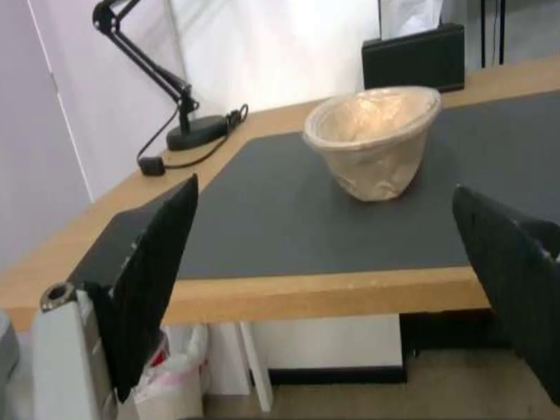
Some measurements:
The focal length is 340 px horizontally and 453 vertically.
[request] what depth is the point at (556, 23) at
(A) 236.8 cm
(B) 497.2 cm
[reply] A
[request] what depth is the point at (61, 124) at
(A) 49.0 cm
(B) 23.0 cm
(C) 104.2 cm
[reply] C
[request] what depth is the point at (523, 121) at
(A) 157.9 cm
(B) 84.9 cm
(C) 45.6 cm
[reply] C
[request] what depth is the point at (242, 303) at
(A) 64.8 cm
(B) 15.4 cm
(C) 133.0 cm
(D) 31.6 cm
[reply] D
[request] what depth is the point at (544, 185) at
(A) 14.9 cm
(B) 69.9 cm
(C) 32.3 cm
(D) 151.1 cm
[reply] C
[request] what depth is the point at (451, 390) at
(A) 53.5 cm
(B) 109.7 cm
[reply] B
